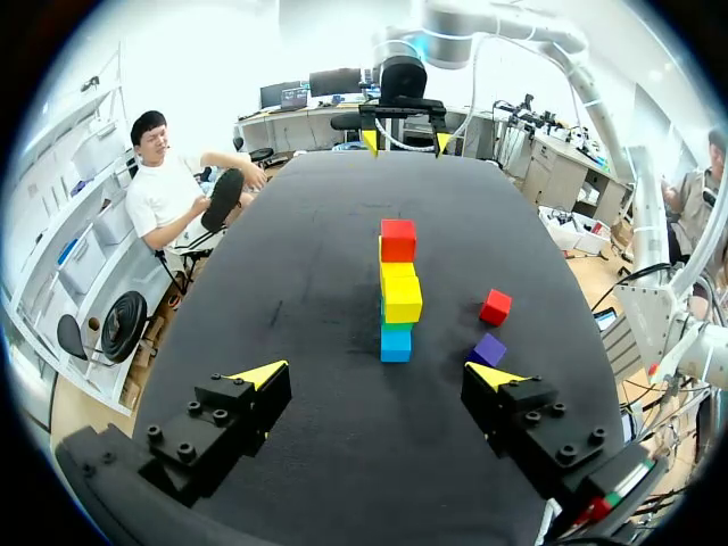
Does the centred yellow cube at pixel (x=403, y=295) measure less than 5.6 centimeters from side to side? Yes
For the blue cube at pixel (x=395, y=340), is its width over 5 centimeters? No
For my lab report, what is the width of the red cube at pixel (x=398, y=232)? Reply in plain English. It's about 3 centimeters across.
